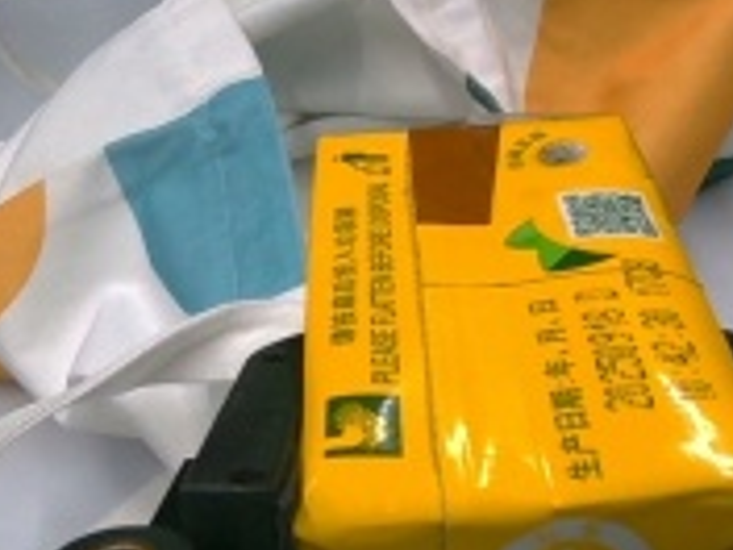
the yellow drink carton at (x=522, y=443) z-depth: 7.2 cm
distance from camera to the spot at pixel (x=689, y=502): 6.8 cm
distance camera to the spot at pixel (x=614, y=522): 6.8 cm
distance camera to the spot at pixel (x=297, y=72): 40.4 cm
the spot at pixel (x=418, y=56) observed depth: 39.1 cm
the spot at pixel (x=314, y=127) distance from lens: 41.9 cm
